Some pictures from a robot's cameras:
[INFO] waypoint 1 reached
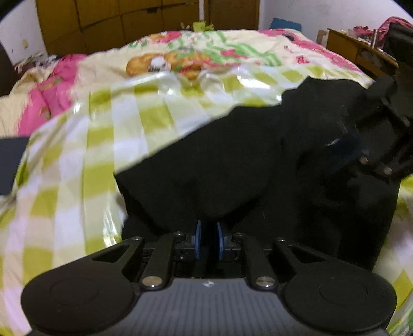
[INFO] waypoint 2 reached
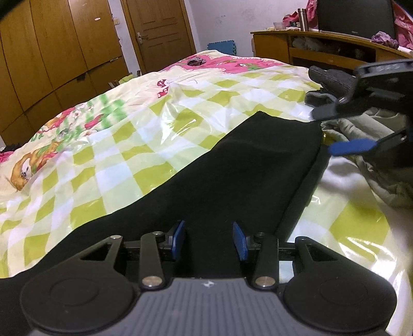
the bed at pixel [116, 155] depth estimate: 0.322 m
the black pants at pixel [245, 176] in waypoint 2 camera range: 0.200 m
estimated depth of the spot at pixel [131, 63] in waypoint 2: 2.115 m
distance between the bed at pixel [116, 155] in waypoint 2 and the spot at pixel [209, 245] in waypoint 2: 0.260 m
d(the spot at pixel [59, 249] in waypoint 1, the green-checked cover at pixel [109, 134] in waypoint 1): 0.199 m
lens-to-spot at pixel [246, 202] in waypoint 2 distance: 0.176 m
